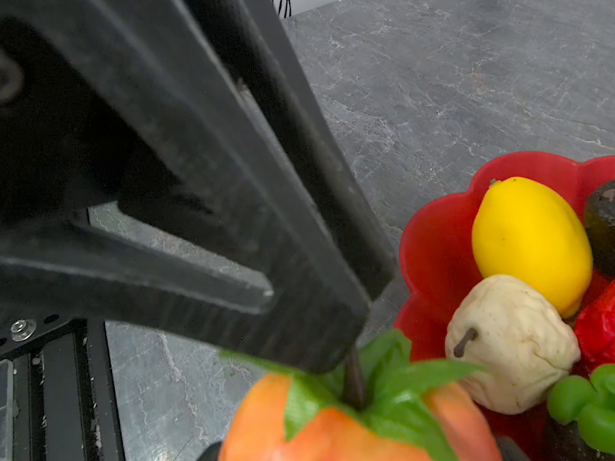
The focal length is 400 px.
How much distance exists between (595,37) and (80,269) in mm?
584

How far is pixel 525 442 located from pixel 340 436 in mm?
191

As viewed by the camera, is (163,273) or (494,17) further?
(494,17)

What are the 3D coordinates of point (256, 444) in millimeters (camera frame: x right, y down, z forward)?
(-9, 36, 73)

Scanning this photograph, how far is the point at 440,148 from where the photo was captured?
0.37 m

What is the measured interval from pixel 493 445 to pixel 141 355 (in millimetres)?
267

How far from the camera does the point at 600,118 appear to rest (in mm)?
363

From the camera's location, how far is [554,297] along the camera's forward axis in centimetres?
22.1

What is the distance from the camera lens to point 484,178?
0.902ft

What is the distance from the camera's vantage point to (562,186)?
0.894ft

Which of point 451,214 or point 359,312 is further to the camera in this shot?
point 451,214

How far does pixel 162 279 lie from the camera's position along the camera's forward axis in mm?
71

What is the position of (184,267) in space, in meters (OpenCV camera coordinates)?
(-0.021, 0.006, 0.076)

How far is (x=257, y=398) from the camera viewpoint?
3.23 inches

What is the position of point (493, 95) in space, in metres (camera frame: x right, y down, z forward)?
(0.200, -0.135, 0.409)

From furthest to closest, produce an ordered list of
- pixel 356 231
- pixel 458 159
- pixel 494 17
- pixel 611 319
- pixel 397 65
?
pixel 494 17
pixel 397 65
pixel 458 159
pixel 611 319
pixel 356 231

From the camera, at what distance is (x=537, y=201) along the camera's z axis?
0.745 ft

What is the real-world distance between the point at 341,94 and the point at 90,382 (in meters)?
0.34

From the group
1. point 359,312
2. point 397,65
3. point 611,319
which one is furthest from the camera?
point 397,65

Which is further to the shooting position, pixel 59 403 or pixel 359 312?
pixel 59 403

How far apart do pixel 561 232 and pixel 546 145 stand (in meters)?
0.17

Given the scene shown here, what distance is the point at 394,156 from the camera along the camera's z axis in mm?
376

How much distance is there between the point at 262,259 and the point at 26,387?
11.93 inches
